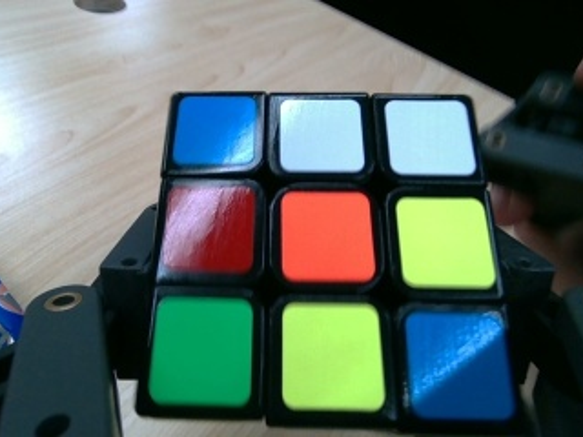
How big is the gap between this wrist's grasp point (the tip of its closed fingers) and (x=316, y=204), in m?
0.039

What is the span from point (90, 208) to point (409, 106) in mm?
192

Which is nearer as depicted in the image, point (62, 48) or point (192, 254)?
point (192, 254)

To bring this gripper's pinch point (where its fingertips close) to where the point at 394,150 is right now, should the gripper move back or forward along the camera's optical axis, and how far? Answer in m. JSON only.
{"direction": "back", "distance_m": 0.034}

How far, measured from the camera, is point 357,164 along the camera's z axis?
7.7 cm

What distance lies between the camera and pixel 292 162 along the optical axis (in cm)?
7.7

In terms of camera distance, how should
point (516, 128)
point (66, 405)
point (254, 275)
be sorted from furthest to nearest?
point (516, 128), point (254, 275), point (66, 405)

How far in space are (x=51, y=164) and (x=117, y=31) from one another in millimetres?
185

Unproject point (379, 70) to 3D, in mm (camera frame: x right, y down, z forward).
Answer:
(91, -153, 415)

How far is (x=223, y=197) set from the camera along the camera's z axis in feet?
0.244

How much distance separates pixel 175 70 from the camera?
1.082ft

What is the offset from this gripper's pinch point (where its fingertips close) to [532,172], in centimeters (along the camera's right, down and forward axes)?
(6.6, -1.5, 0.4)

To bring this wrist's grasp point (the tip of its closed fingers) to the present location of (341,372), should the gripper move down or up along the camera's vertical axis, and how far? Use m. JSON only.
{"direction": "down", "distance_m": 0.022}

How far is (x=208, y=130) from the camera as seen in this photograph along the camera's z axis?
0.262 ft

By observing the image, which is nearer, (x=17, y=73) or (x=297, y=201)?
(x=297, y=201)

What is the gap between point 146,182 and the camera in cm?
23.8

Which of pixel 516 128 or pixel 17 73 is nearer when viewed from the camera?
pixel 516 128

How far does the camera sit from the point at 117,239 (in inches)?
8.14

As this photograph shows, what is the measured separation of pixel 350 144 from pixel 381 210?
1.4cm

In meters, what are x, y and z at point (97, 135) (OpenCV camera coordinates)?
(-0.130, -0.055, 0.256)

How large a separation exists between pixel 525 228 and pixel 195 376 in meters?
0.141

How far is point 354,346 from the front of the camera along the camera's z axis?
0.065 meters

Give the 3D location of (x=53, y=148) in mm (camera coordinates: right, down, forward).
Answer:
(-150, -44, 239)

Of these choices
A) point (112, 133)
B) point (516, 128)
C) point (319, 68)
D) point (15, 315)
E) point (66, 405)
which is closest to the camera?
point (66, 405)

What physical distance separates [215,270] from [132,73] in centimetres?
29.8

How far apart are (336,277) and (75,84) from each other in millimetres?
297

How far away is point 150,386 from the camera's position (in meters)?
0.063
